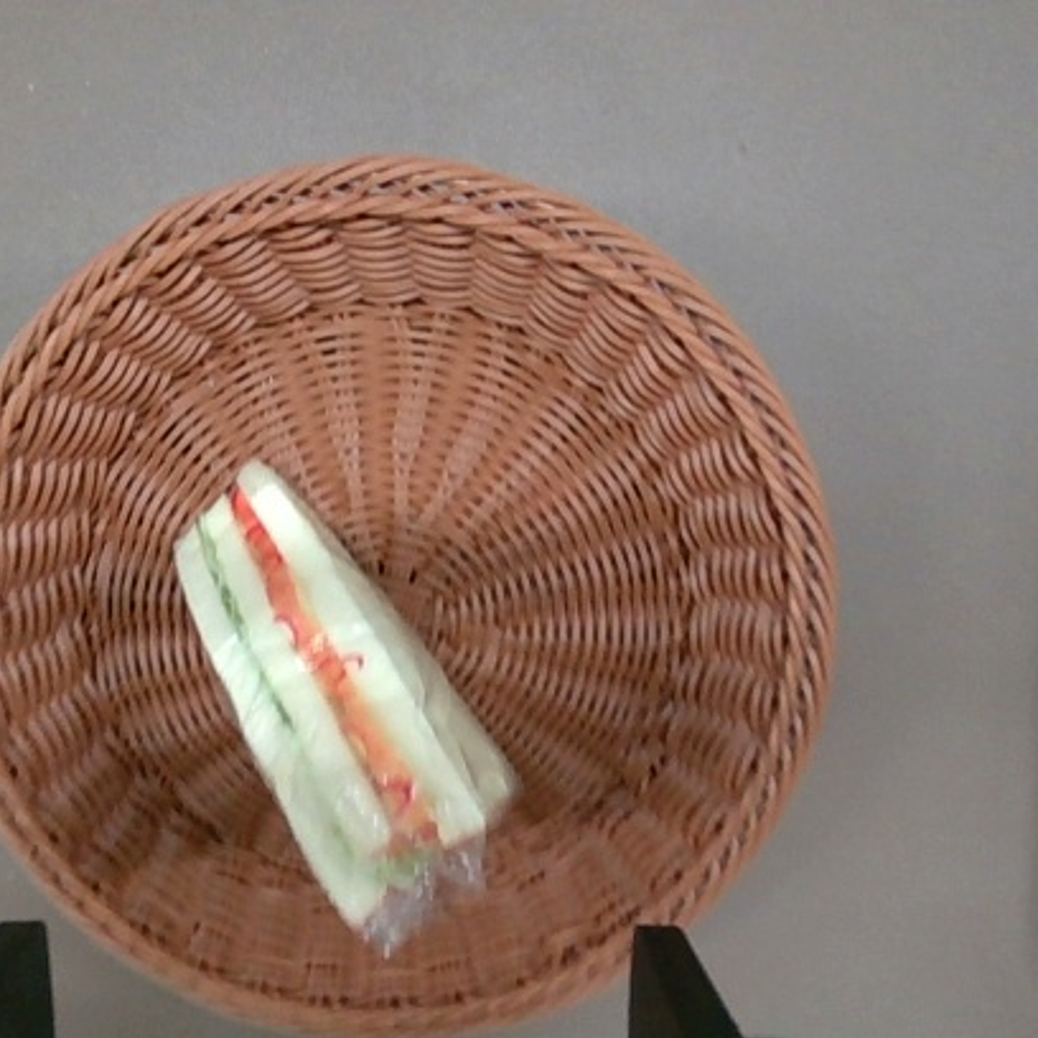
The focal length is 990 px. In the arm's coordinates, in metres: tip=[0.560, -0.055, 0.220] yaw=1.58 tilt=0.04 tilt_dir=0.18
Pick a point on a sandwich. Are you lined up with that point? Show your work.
Sandwich: at (342, 700)
Going straight down, the gripper lands at: (372, 732)
Error right in the image ≈ -0.009 m
Error up in the image ≈ 0.006 m
Image right, in the arm's axes = (cos(yaw), sin(yaw)) = (cos(1.58), sin(1.58)) = (-0.009, 1.000)
Image up, in the arm's axes = (-sin(yaw), cos(yaw)) = (-1.000, -0.009)
Move = error right × image right + error up × image up = -0.009 × (-0.009, 1.000) + 0.006 × (-1.000, -0.009) = (-0.006, -0.009) m
Target = tip + move = (0.560, -0.055) + (-0.006, -0.009) = (0.554, -0.064) m
Distance to move = √((-0.006)² + (-0.009)²) = 0.011 m
Lined up (within 0.02 m)? 0.011 < 0.02, so yes
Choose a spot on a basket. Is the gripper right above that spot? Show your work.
Basket: at (619, 560)
Going straight down, the gripper lands at: (372, 732)
Error right in the image ≈ 0.086 m
Error up in the image ≈ 0.034 m
Image right, in the arm's axes = (cos(yaw), sin(yaw)) = (cos(1.58), sin(1.58)) = (-0.009, 1.000)
Image up, in the arm's axes = (-sin(yaw), cos(yaw)) = (-1.000, -0.009)
Move = error right × image right + error up × image up = 0.086 × (-0.009, 1.000) + 0.034 × (-1.000, -0.009) = (-0.035, 0.086) m
Target = tip + move = (0.560, -0.055) + (-0.035, 0.086) = (0.525, 0.031) m
Distance to move = √((-0.035)² + 0.086²) = 0.093 m
Lined up (within 0.02 m)? 0.093 ≥ 0.02, so no
